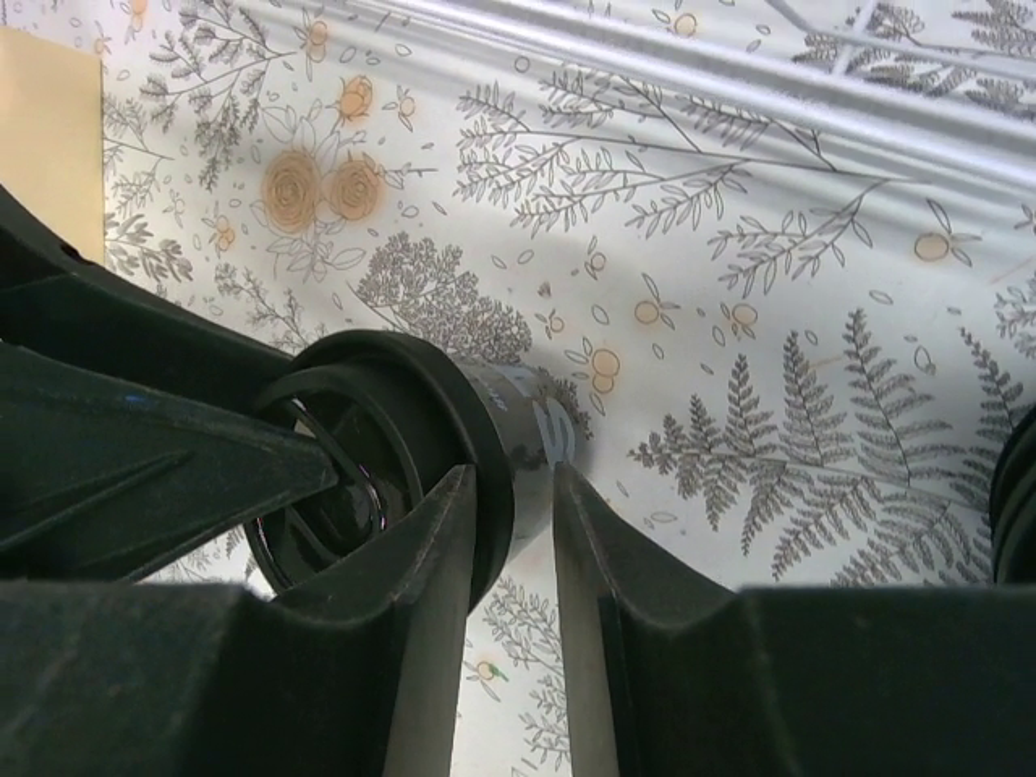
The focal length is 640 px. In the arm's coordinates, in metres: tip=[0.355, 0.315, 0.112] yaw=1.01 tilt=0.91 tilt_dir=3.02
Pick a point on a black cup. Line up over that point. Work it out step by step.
Black cup: at (400, 413)
Spot straight below the gripper: (642, 429)
Gap right in the image ≈ -0.026 m
Gap up in the image ≈ 0.015 m
Image right, in the arm's axes = (cos(yaw), sin(yaw)) = (cos(1.01), sin(1.01)) = (0.532, 0.847)
Image up, in the arm's axes = (-sin(yaw), cos(yaw)) = (-0.847, 0.532)
Move = gap right × image right + gap up × image up = -0.026 × (0.532, 0.847) + 0.015 × (-0.847, 0.532) = (-0.027, -0.014) m
New position = tip + move = (0.355, 0.315) + (-0.027, -0.014) = (0.328, 0.301) m
Distance to move = √((-0.027)² + (-0.014)²) = 0.030 m
Lined up before the move (within 0.02 m)? 0.030 ≥ 0.02, so no
